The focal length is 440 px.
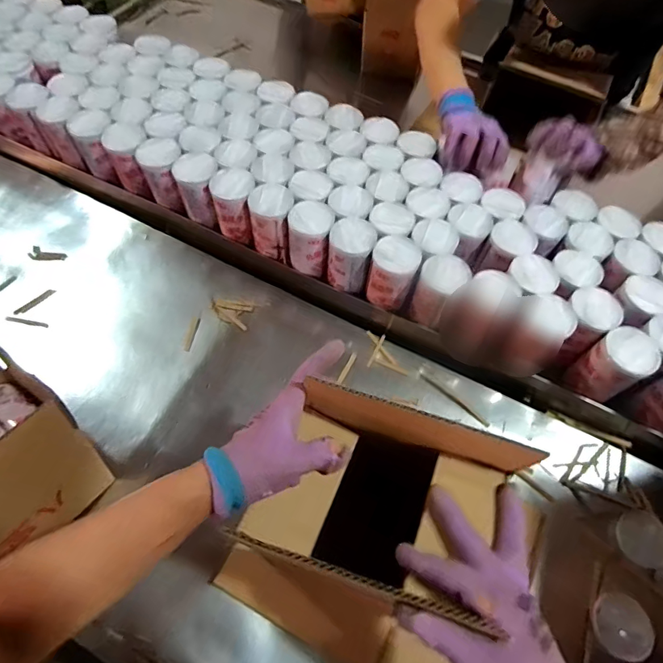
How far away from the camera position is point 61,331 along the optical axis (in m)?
0.679

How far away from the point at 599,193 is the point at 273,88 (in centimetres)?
87.3

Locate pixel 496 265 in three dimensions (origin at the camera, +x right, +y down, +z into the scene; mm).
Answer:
(222, -88, 594)

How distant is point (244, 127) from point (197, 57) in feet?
0.695

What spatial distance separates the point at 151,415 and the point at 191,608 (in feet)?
0.784

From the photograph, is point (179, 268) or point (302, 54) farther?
point (302, 54)

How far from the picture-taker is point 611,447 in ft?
2.001

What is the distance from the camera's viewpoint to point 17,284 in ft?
2.275

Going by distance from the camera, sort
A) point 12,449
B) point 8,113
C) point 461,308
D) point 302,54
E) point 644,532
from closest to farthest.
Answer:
point 461,308 → point 12,449 → point 644,532 → point 8,113 → point 302,54

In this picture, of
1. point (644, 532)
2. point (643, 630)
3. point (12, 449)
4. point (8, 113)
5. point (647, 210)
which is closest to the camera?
point (12, 449)

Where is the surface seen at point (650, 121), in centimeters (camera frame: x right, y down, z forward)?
(48.8, -32.1, 67.5)

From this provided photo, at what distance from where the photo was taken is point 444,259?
0.591 metres

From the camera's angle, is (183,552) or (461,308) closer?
(461,308)

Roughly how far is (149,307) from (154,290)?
0.120ft

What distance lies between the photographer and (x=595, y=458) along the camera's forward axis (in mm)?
598

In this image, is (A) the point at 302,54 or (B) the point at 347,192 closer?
(B) the point at 347,192

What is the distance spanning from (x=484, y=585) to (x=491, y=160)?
57.7 centimetres

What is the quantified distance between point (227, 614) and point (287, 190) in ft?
1.754

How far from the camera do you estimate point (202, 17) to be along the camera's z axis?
1.097 meters

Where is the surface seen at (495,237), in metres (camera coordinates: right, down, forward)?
(0.225, -0.129, 0.606)

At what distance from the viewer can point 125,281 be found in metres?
0.721

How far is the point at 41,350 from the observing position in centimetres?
66.4

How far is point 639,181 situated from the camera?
1086mm
